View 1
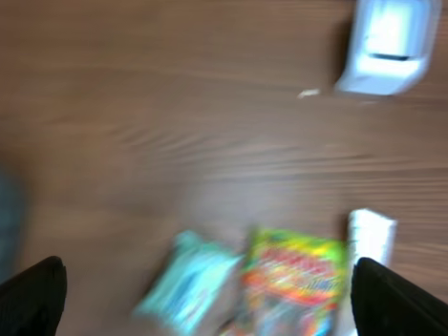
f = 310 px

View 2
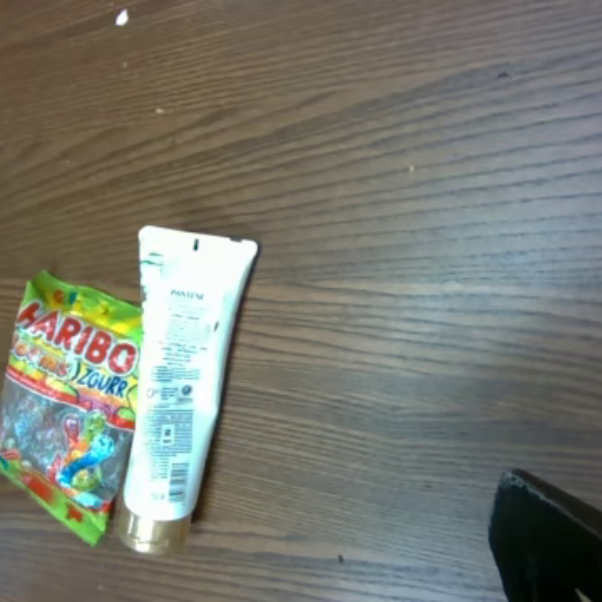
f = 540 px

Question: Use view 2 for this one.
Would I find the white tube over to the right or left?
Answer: left

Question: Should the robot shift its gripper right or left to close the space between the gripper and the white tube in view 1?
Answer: right

